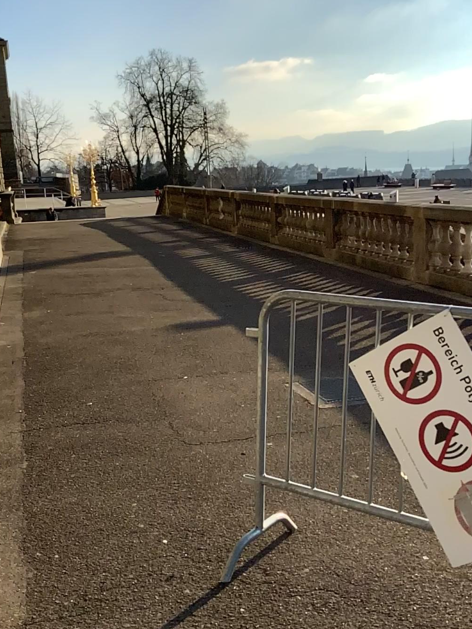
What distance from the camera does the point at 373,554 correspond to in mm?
3092

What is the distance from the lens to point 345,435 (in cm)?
433

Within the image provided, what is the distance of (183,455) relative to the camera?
419cm

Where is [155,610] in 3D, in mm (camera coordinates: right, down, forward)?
(-293, 1088, 2728)

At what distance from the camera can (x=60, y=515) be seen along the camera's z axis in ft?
11.5

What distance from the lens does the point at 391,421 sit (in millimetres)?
2639

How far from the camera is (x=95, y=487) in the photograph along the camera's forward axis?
3796mm

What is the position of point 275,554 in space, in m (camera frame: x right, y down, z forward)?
(0.16, 1.01, 3.10)

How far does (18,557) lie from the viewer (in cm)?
313

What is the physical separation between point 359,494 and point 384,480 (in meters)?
0.22

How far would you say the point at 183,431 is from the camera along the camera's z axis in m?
4.56

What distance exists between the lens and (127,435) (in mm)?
4524

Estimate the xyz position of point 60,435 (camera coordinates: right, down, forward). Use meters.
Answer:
(-1.06, 0.74, 4.54)
